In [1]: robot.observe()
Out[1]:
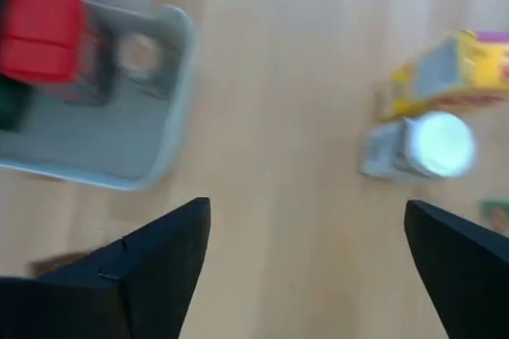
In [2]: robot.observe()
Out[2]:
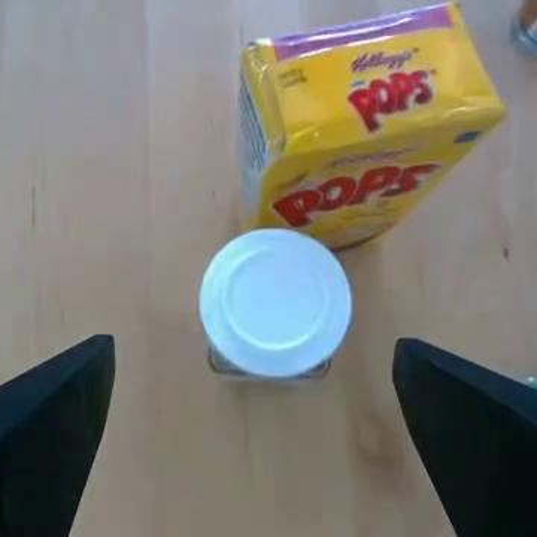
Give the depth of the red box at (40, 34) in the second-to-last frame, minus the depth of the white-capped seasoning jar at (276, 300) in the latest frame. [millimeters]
88 millimeters
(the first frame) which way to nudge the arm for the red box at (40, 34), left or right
left
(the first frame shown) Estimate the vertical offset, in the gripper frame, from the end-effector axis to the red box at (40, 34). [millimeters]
up by 54 millimeters
